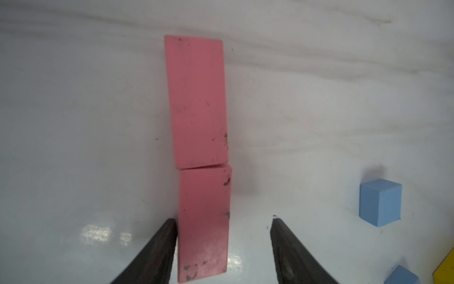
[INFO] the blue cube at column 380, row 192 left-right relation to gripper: right
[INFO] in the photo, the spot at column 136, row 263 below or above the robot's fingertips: below
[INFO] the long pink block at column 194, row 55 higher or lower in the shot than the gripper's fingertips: higher
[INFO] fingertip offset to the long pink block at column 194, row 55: 1.4 centimeters left, 8.7 centimeters up and 2.1 centimeters forward
